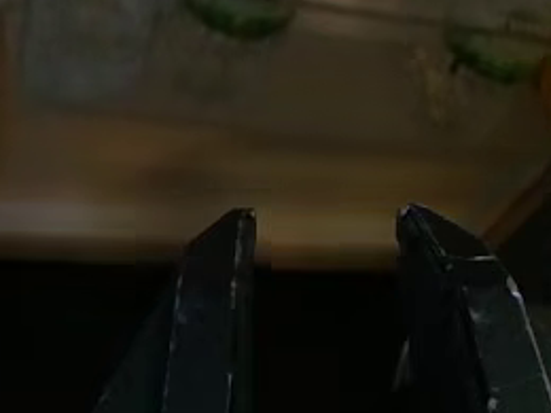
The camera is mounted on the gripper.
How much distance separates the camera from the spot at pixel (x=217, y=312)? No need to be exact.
0.09m

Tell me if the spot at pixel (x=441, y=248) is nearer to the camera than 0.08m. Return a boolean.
false

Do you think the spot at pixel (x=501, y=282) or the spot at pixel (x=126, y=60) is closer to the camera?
the spot at pixel (x=501, y=282)

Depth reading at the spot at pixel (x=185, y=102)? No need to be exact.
0.46m

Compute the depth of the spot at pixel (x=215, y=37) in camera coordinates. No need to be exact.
0.42m

